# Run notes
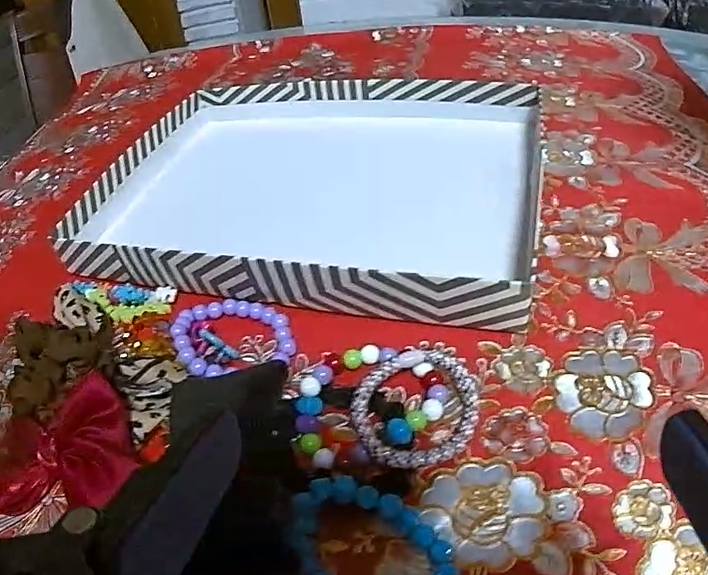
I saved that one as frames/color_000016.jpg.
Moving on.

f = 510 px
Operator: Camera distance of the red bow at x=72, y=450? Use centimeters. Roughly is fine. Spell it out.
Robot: Twenty-two centimetres.
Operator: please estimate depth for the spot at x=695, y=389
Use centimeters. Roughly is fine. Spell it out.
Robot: Twenty centimetres.
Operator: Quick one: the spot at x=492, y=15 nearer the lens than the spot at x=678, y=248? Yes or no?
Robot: No.
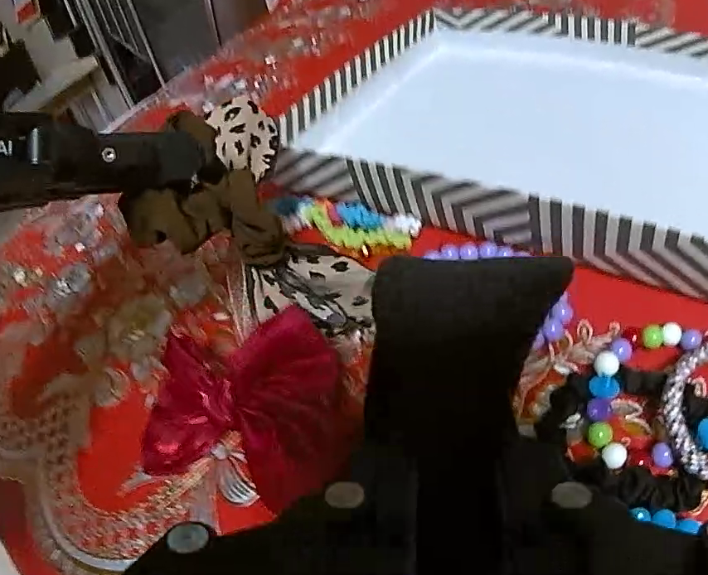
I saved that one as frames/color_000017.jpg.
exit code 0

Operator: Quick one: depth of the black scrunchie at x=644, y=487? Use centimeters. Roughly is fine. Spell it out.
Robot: Fourteen centimetres.
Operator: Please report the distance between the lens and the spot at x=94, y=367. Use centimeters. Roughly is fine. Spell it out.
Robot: Twenty-seven centimetres.
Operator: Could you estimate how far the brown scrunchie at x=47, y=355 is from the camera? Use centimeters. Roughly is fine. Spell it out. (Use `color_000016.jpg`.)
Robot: Twenty-three centimetres.
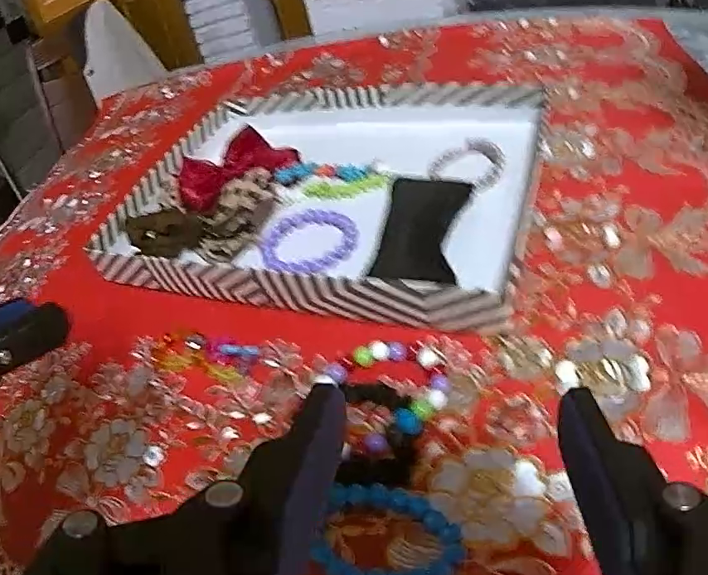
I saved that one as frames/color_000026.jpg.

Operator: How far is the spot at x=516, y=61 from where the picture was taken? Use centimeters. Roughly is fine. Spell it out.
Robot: Fifty centimetres.
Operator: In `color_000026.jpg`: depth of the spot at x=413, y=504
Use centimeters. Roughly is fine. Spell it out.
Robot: Twenty centimetres.
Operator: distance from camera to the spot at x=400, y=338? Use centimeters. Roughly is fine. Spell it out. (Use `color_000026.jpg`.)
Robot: Twenty-eight centimetres.
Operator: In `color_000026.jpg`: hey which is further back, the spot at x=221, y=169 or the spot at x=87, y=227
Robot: The spot at x=87, y=227.
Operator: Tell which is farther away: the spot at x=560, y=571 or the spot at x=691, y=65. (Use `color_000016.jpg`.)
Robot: The spot at x=691, y=65.
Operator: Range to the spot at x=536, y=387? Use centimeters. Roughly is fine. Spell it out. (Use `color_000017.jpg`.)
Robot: Nineteen centimetres.
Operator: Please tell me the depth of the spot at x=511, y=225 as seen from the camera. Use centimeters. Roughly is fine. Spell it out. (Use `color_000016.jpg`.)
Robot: Thirty centimetres.
